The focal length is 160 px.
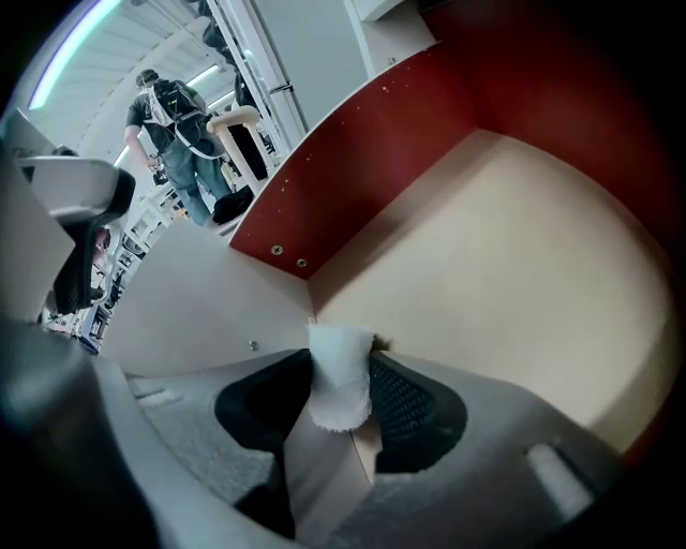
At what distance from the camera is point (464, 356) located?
0.079 metres

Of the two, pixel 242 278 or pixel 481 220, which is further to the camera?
pixel 242 278

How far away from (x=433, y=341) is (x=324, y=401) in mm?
90

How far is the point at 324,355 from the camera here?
0.104 metres

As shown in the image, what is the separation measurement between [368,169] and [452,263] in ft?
0.343

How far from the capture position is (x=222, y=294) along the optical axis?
11.2cm

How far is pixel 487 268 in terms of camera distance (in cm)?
8.5

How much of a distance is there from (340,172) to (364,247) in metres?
0.075

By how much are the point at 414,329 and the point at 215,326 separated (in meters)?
0.141

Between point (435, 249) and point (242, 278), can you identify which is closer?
point (435, 249)

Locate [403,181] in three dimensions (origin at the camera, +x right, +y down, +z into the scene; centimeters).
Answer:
(6.5, -9.3, 14.5)

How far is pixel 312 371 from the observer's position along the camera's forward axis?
10.5 cm

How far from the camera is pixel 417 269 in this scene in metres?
0.119

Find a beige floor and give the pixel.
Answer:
(494, 246)

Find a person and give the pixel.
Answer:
[170,119]

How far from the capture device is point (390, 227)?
0.149m

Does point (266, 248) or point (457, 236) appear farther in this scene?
point (266, 248)

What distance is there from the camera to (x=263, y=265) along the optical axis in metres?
0.164

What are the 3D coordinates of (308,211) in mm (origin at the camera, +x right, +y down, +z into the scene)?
(-28, -57, 143)
